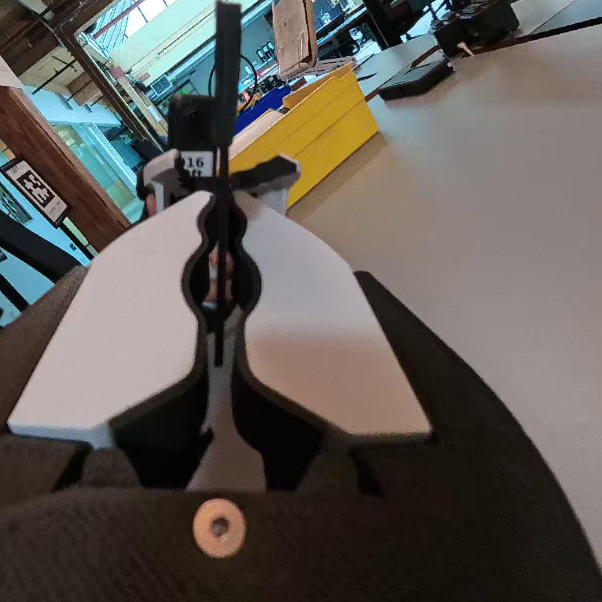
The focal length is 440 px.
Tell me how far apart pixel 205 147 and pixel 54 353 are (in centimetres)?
33.0

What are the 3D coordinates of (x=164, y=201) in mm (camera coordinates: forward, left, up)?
(267, 90, 65)

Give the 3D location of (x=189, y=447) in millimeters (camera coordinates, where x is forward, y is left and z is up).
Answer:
(297, 76, -90)

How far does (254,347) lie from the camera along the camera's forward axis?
0.264 feet

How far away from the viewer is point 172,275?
0.299 feet

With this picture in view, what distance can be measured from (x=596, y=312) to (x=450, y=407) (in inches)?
6.89

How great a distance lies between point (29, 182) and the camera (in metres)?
1.558

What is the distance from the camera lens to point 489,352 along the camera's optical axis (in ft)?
0.767

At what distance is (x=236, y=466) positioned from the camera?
0.268m

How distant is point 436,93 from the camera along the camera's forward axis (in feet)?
1.969

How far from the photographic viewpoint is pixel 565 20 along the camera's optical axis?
0.532 metres

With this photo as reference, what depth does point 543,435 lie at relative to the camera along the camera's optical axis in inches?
7.61

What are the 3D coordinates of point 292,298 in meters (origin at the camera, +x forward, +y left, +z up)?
(0.091, 0.003, 0.002)

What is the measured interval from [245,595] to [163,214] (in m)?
0.082

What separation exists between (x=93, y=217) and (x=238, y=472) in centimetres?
189.0

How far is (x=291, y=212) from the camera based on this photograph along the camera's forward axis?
0.562 m
